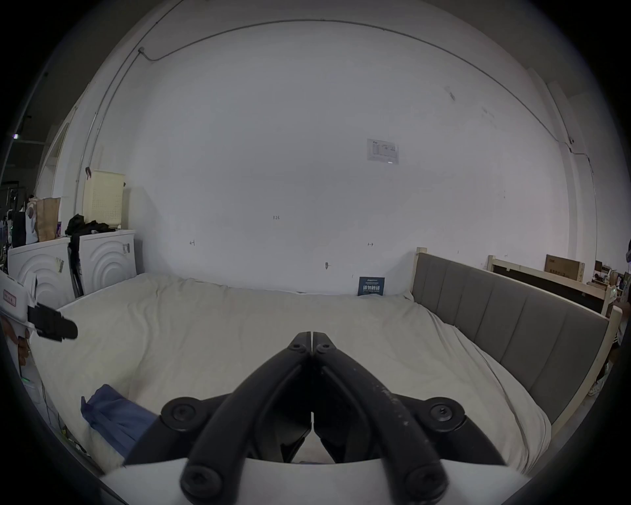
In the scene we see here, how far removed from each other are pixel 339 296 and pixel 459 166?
4.409ft

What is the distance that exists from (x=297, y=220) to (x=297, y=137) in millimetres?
554

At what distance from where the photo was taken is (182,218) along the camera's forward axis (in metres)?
1.146

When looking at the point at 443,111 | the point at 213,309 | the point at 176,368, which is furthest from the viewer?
the point at 443,111

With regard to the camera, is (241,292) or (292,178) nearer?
(241,292)

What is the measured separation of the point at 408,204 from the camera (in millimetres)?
1117

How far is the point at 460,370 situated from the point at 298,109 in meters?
1.597

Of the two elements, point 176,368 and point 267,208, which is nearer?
point 176,368

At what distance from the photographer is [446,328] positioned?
61.5cm

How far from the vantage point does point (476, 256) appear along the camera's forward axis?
3.765ft

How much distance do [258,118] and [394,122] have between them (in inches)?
37.52

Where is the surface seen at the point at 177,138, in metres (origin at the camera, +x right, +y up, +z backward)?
(-1.122, 0.928, -1.053)

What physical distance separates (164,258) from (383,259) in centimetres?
166.6

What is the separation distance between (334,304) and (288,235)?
505 mm

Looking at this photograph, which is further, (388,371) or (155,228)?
(155,228)

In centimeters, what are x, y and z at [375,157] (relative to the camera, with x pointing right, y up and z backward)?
(39.1, 62.3, -107.9)

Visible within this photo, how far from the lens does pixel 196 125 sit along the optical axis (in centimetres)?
104.0

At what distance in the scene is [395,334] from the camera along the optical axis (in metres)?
0.659

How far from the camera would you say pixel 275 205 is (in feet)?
3.714

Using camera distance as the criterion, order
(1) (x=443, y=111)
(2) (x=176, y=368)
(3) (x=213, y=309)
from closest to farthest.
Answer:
(2) (x=176, y=368)
(3) (x=213, y=309)
(1) (x=443, y=111)

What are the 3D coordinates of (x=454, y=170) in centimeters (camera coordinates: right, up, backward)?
(104.9, 62.1, -106.4)

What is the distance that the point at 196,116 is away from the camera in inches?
40.40

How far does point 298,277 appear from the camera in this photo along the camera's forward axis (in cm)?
118.7
